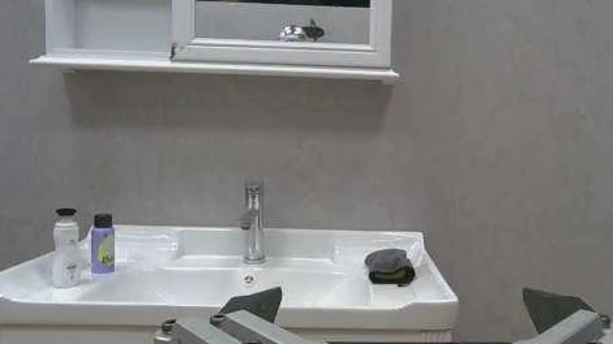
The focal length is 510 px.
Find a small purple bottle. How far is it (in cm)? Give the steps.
Location: (102, 243)
Edge pixels: (102, 213), (102, 274)
Span in pixels = 274 - 213 = 61 px
Real span ≈ 12.7 cm
Depth = focal length · real span / span in pixels = 510 · 12.7 / 61 = 106.2 cm
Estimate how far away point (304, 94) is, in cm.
121.7
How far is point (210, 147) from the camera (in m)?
1.216
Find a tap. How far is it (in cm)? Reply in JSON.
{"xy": [252, 220], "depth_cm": 115.2}
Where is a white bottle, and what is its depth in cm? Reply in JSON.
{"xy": [65, 248], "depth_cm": 92.3}
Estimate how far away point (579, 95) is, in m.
1.253
